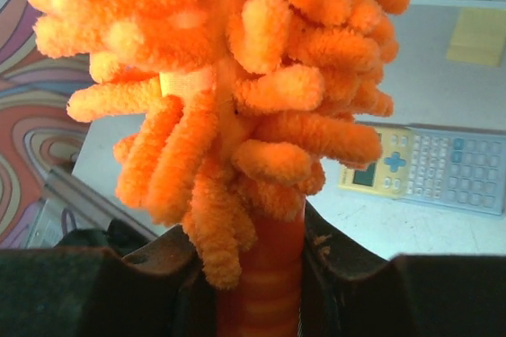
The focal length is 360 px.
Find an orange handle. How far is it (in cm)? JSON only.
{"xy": [258, 313], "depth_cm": 9.1}
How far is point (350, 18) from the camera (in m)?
0.078
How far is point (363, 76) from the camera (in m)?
0.087
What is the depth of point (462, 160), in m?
0.350
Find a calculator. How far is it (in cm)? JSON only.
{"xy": [456, 169], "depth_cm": 35.1}
